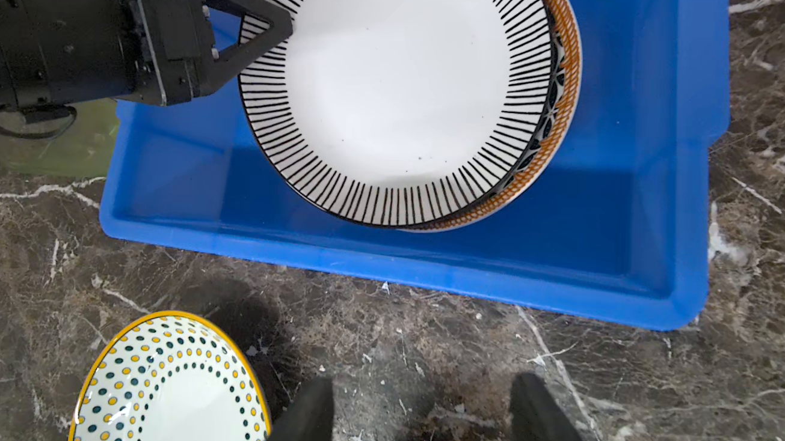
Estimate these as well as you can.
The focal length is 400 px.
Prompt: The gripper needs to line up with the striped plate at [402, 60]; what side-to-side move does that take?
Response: Left by 11 mm

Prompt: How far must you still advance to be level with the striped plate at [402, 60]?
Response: 220 mm

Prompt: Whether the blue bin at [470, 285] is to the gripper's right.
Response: Yes

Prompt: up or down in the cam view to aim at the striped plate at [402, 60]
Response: Up

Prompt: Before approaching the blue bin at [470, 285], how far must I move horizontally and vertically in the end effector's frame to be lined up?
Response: Right by 24 mm, down by 47 mm

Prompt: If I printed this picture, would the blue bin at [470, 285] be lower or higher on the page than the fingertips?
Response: Higher

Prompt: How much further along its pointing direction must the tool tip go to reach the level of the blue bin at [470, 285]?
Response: 87 mm

